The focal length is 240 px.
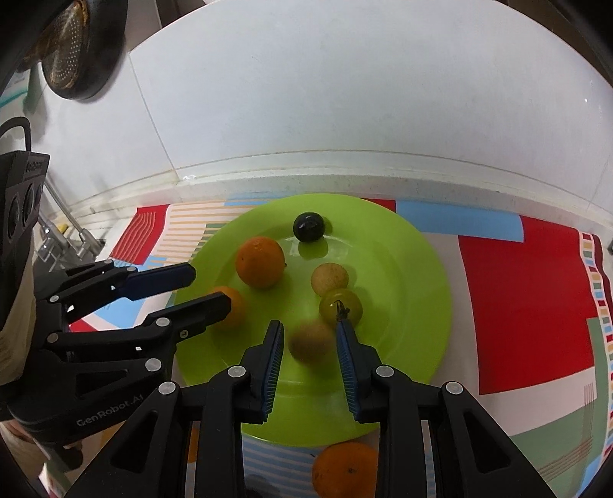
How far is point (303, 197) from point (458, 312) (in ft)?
0.593

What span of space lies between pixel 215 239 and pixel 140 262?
5.20 inches

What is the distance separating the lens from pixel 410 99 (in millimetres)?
155

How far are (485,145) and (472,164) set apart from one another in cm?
2.7

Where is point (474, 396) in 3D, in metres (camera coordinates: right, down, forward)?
(0.116, 0.094, 0.116)

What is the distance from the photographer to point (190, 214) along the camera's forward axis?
0.271 metres

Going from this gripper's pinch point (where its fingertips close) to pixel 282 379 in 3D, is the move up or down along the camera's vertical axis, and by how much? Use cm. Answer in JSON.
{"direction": "down", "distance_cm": 4.1}

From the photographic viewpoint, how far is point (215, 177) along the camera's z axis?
0.843ft

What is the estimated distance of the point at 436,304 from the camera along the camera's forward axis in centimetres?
14.7

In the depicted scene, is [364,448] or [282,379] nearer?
[364,448]

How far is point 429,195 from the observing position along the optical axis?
0.694ft

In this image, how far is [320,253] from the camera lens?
0.676ft

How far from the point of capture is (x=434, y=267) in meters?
0.165

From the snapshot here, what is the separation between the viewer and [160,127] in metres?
0.209

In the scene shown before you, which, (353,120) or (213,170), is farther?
(213,170)

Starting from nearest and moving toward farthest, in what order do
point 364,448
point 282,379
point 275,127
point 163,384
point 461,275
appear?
point 163,384
point 364,448
point 282,379
point 461,275
point 275,127

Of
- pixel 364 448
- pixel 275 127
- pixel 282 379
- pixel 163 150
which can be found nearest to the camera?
pixel 364 448

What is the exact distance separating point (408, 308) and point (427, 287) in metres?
0.023

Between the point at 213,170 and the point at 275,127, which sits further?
the point at 213,170

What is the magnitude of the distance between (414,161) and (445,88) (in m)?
0.084

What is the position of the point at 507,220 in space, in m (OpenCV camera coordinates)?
(0.217, -0.048, 0.189)

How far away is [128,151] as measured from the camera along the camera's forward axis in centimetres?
23.8

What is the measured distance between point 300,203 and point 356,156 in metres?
0.075

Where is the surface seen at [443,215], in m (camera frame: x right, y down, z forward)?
(0.135, -0.049, 0.209)

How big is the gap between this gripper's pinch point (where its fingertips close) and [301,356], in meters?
0.031

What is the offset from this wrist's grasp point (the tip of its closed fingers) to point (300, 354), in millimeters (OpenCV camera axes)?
(-7, 23, 18)

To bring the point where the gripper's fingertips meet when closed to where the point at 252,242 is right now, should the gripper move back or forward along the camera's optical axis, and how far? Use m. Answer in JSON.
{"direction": "forward", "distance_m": 0.048}
